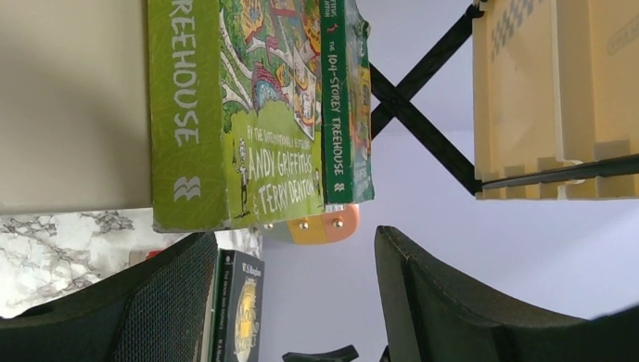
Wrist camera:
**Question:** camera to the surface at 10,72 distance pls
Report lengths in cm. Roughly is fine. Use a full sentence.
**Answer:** From the lens, the surface at 10,72 is about 8 cm away.

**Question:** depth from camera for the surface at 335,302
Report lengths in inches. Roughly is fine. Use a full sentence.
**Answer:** The camera is separated from the surface at 335,302 by 40 in.

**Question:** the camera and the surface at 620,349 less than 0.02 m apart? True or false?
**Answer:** false

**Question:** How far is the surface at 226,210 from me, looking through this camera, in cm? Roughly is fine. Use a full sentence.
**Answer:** The distance from the camera to the surface at 226,210 is 11 cm.

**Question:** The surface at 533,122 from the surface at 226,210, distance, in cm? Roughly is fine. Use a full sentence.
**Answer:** The vector from the surface at 533,122 to the surface at 226,210 has a length of 31 cm.

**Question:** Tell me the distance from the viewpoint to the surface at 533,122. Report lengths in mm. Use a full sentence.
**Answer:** From the lens, the surface at 533,122 is about 337 mm away.

